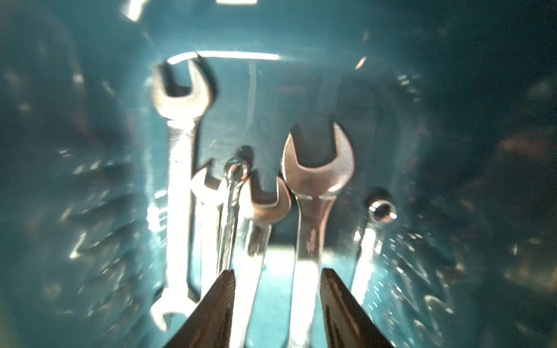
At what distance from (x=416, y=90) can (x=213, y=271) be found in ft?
0.470

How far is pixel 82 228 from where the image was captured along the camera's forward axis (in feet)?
0.300

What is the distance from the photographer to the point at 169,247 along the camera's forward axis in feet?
0.392

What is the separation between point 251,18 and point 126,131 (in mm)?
79

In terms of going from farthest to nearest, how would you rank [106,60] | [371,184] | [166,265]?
[166,265] → [371,184] → [106,60]

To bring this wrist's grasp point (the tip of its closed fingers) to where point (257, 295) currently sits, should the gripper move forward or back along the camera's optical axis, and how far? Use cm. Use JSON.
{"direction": "forward", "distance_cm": 3.2}

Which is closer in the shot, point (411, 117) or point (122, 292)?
point (411, 117)

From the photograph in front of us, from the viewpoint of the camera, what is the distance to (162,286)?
0.414ft

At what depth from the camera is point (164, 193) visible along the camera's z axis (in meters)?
0.110

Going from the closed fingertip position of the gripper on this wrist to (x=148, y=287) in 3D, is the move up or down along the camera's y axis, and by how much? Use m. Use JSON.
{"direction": "down", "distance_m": 0.019}

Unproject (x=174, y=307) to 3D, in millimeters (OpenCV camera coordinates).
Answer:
(-66, 83, 128)

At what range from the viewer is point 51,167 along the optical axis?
0.253ft

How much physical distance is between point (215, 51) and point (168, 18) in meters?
0.020

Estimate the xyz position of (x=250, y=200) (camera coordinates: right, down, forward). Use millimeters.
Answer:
(-13, 15, 108)

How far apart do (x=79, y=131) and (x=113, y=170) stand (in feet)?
0.075

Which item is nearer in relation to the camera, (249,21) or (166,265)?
(249,21)

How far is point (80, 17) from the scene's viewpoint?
2.55 inches

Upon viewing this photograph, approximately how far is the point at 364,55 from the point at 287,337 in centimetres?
16.4

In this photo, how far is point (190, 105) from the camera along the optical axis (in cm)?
9.5

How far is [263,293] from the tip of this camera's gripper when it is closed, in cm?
4.0

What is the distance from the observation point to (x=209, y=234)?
11.6 cm

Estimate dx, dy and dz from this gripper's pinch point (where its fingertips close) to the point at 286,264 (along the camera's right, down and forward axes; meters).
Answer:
(0.006, 0.002, 0.024)

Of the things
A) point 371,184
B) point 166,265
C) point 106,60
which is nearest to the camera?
point 106,60

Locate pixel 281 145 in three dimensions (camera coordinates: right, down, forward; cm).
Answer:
(0.3, -1.3, 10.1)

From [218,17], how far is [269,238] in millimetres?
104

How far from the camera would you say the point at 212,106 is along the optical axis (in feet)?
0.320

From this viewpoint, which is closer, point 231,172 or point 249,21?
point 249,21
